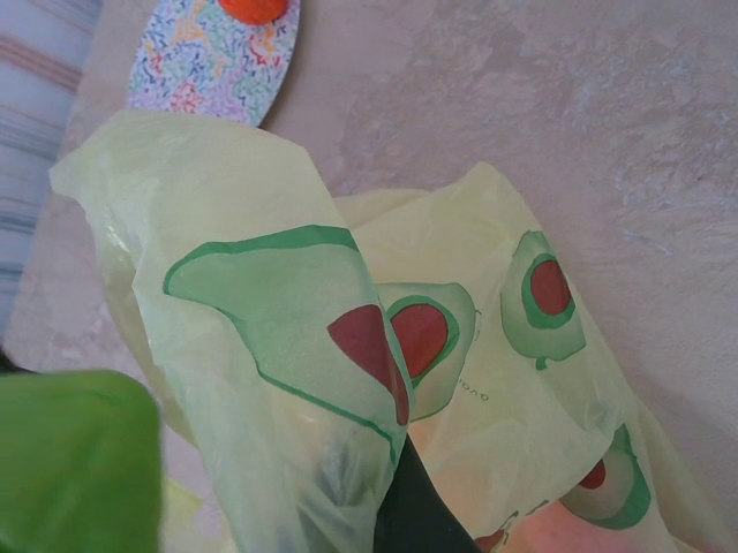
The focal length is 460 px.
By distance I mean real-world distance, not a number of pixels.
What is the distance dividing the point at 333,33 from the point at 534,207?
22.5 centimetres

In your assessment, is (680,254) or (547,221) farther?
(547,221)

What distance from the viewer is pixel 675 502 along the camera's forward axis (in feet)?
0.659

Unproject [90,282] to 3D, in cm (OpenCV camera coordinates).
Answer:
(-31.7, 1.1, 51.8)

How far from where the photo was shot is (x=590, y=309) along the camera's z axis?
235mm

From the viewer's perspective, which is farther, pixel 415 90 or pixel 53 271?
pixel 53 271

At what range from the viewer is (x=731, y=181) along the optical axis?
0.689 ft

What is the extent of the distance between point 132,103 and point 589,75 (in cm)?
46.9

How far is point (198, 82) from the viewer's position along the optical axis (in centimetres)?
44.7

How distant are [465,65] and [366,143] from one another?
8.5cm

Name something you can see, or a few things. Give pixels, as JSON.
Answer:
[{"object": "bag", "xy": [278, 289]}]

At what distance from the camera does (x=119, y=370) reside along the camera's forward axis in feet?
1.507

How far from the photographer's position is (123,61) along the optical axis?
0.553m

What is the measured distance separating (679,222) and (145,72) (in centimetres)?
52.9

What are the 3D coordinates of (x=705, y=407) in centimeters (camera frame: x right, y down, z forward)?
(15.3, 6.0, 20.4)

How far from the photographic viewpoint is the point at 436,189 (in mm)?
290

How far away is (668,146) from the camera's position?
0.742 feet

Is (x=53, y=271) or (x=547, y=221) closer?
(x=547, y=221)
